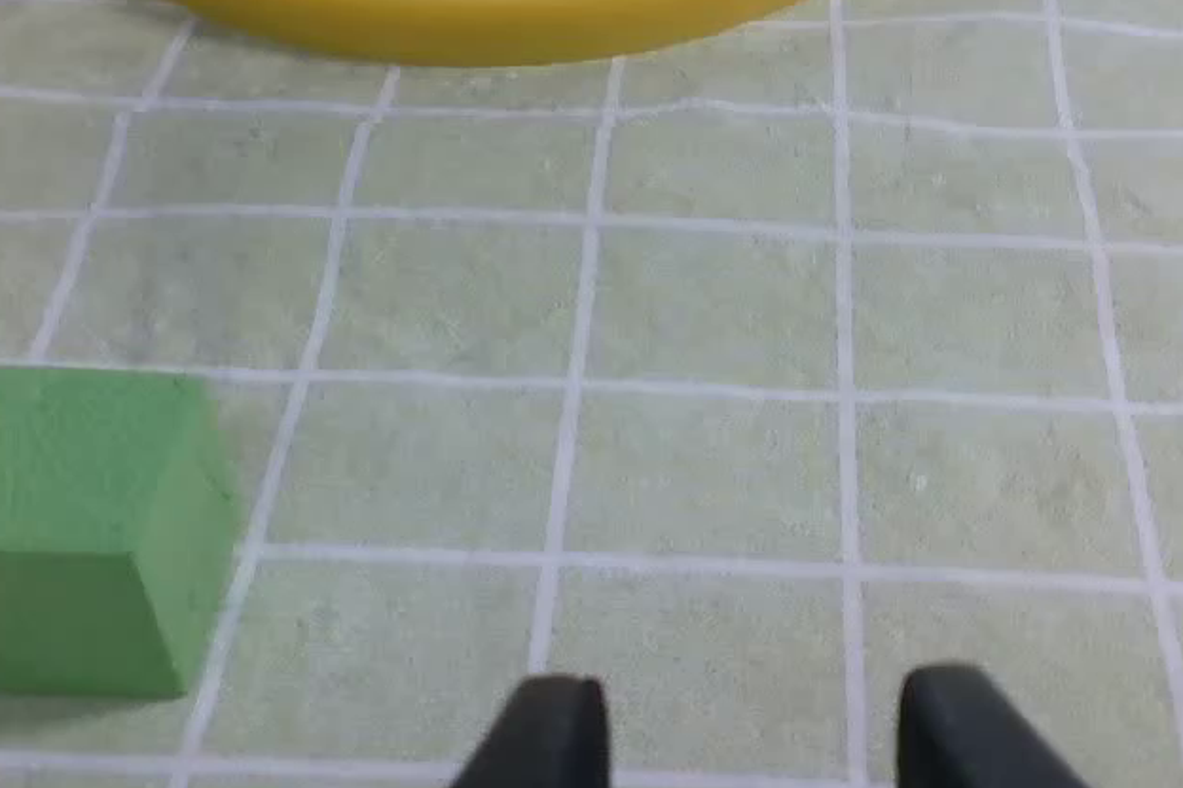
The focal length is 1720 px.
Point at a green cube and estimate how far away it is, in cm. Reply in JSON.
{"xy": [65, 529], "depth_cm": 23.3}
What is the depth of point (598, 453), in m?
0.289
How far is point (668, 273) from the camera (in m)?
0.322
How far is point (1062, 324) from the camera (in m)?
0.312
